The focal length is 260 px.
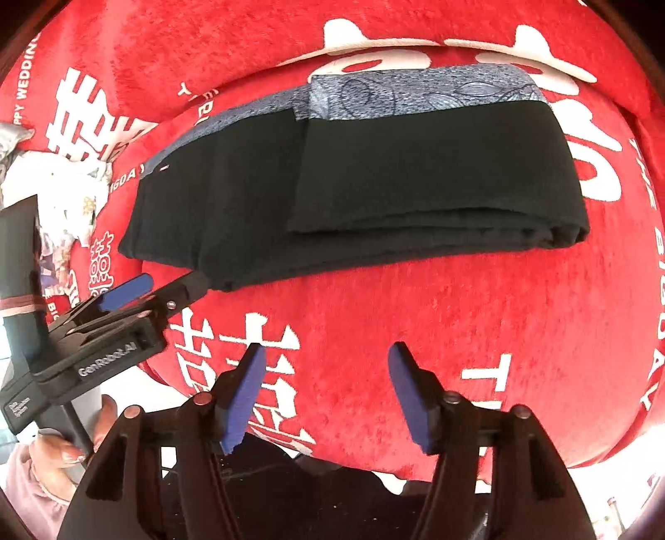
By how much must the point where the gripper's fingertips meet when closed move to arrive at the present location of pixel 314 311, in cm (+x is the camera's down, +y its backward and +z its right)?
(-1.3, -7.3, -1.1)

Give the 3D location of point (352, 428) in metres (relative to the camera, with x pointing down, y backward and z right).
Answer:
(0.127, -0.197, 0.022)

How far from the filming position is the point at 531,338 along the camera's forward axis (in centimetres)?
13.5

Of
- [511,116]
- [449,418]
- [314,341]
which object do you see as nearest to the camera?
[449,418]

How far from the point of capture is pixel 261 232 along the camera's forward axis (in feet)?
0.665

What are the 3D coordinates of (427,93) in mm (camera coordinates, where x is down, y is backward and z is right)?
(-140, -141, 74)

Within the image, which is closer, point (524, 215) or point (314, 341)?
point (524, 215)

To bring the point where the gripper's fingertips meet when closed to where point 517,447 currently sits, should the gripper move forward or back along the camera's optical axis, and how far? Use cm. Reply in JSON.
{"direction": "back", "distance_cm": 8.2}

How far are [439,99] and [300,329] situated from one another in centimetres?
21.2

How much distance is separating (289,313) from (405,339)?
0.314 feet

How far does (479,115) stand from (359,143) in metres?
0.092

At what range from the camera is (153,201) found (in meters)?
0.288

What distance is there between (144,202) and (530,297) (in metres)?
0.468

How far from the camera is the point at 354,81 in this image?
159mm

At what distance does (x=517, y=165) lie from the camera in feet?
0.375

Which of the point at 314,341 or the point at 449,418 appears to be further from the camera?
the point at 314,341

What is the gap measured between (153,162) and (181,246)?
20.1 centimetres

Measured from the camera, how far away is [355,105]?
161mm

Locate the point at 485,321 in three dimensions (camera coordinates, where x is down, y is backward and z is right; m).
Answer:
(0.027, -0.151, 0.109)

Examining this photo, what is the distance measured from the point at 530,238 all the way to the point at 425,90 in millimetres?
129

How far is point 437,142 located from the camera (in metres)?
0.140

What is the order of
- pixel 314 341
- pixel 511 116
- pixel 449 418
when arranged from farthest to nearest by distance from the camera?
pixel 314 341
pixel 511 116
pixel 449 418

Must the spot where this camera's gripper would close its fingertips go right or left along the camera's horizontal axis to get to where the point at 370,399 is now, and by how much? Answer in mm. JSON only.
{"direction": "right", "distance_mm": 34}

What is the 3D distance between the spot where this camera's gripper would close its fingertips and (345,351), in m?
0.068

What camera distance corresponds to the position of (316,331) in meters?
0.203

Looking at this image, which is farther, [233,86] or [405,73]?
[233,86]

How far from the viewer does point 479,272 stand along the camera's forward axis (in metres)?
0.153
